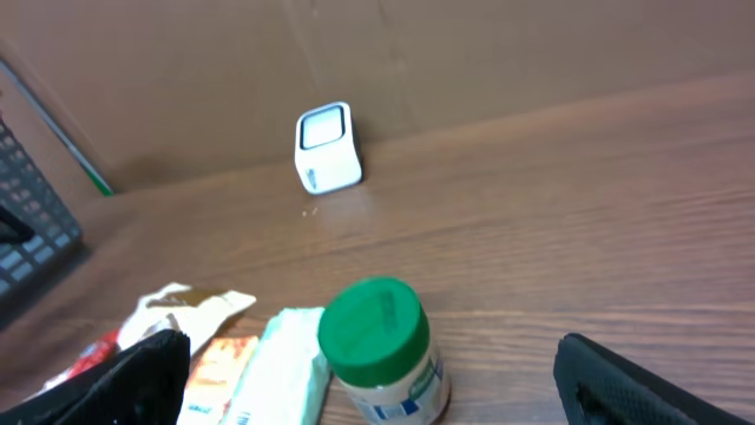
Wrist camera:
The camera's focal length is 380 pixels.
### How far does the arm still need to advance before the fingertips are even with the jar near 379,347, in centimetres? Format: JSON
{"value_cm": 8.9}

